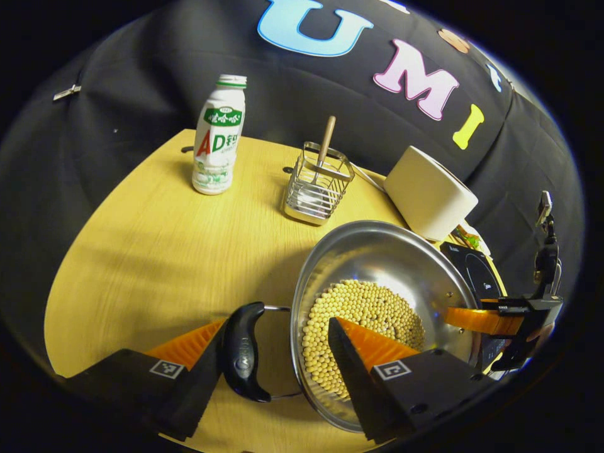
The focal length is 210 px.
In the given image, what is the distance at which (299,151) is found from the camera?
20.61 inches

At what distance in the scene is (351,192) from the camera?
444 mm

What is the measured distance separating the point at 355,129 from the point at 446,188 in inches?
15.86

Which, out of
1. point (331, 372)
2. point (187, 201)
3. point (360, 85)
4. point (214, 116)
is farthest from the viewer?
point (360, 85)

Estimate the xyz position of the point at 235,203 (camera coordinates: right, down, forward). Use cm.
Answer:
(-9.6, -3.8, 27.9)

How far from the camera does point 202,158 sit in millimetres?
231

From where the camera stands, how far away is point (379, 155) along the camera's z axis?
0.69m

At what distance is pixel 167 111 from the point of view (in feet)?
1.23

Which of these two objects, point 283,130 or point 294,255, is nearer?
point 294,255

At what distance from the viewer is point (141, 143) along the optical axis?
1.348ft

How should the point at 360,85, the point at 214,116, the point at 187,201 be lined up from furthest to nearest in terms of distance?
the point at 360,85, the point at 187,201, the point at 214,116

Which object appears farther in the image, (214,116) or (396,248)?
(396,248)

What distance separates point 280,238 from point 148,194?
20.6 centimetres

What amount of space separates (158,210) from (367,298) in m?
0.30

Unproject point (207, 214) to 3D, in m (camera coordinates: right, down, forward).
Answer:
(-0.123, -0.018, 0.243)

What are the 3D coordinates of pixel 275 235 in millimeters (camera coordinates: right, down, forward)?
(-34, 14, 263)

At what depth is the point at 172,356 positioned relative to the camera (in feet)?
0.22

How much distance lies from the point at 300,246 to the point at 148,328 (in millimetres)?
210

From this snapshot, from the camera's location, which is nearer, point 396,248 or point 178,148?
point 396,248

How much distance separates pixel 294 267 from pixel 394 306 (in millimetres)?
151

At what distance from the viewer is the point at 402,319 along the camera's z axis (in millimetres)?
219

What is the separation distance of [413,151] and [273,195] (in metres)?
0.39

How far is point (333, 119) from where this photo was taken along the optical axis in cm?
30.6
